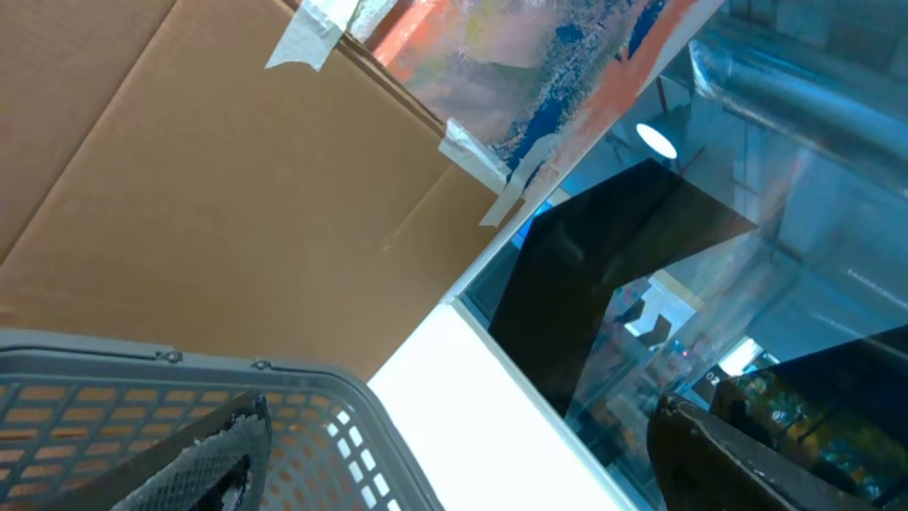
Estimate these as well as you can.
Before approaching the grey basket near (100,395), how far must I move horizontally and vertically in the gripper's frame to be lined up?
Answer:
left 12.0in; down 8.1in
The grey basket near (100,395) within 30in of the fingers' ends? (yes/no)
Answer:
yes
